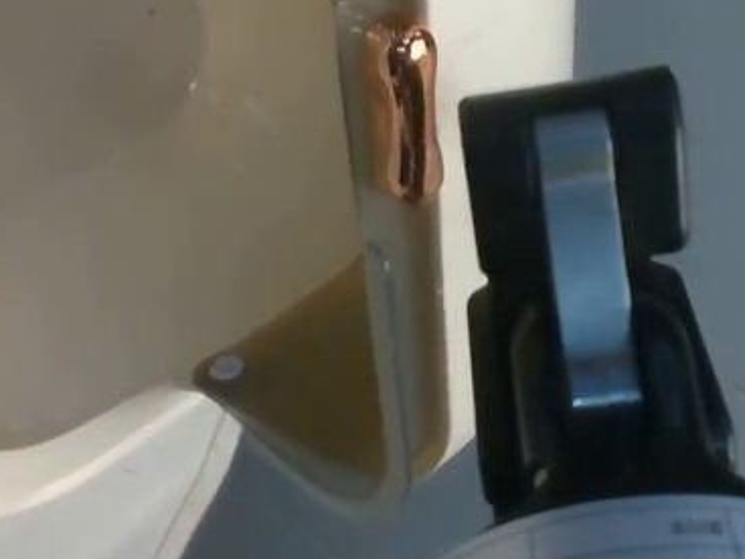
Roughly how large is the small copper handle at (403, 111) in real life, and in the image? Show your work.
Real span ≈ 4.2 cm
Endpoints: (398, 18), (408, 200)
Span in pixels = √((408 - 398)² + (200 - 18)²) = 182 px
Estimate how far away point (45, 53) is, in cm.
49.9
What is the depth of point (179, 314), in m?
0.472
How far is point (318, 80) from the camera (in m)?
0.495
